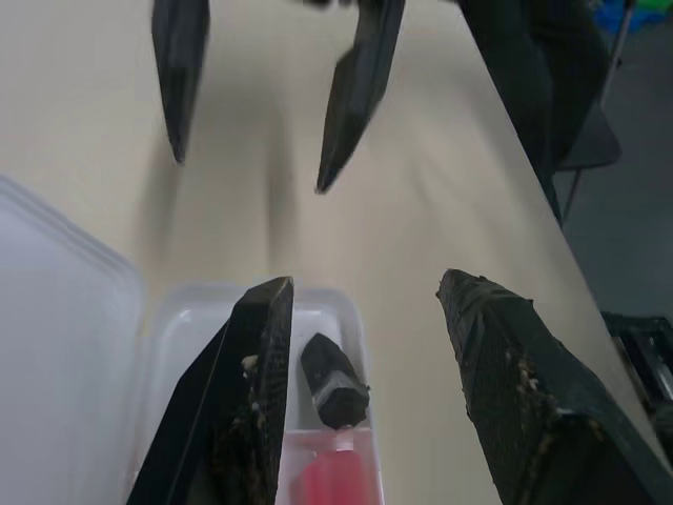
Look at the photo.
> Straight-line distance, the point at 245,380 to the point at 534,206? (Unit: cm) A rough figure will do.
About 24 centimetres.
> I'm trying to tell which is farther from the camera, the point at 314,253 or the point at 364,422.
The point at 314,253.
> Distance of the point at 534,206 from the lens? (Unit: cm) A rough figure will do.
About 26 centimetres.
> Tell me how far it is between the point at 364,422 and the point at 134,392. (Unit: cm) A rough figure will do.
About 9 centimetres.
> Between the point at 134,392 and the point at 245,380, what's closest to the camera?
The point at 245,380.
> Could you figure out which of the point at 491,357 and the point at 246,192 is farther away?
The point at 246,192.
